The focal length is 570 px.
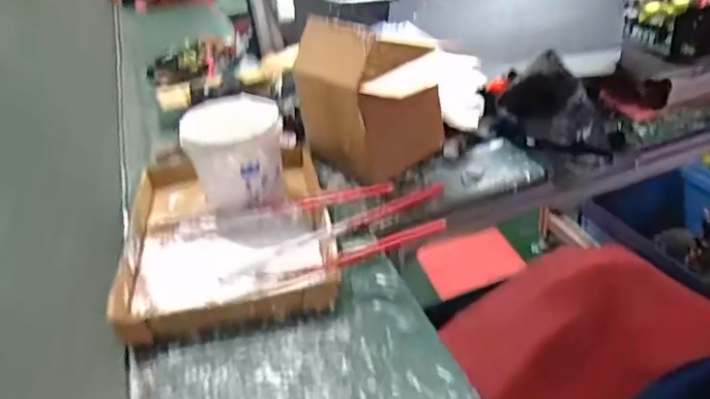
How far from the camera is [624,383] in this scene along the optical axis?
3.623 ft

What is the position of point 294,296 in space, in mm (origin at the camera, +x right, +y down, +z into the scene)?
(-61, 98, 575)

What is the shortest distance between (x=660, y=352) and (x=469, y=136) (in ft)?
2.118

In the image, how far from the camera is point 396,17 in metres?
1.116

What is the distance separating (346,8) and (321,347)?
28.17 inches

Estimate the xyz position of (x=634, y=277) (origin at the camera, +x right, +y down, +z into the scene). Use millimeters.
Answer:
(589, 164, 1210)

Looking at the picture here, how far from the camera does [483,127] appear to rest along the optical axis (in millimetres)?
836

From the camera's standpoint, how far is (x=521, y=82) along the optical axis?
0.804 meters

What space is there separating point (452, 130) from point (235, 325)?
415 millimetres

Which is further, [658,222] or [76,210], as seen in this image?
[658,222]

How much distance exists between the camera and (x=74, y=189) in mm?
1179

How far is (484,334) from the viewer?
1181 millimetres

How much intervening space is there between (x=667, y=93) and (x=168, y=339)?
75.8cm

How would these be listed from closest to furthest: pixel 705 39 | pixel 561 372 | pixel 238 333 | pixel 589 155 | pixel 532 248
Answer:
pixel 238 333, pixel 589 155, pixel 705 39, pixel 561 372, pixel 532 248

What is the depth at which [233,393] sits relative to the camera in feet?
1.678

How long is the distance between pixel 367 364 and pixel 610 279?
869 mm

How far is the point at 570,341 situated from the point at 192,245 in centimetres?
81.4

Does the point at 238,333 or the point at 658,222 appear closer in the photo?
the point at 238,333

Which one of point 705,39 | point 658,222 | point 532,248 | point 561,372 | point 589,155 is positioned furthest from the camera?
point 532,248

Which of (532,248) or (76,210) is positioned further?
(532,248)

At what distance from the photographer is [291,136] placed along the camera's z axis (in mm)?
846

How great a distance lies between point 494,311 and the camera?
120.5cm

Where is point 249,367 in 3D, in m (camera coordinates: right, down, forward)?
(-0.099, 0.157, 0.535)
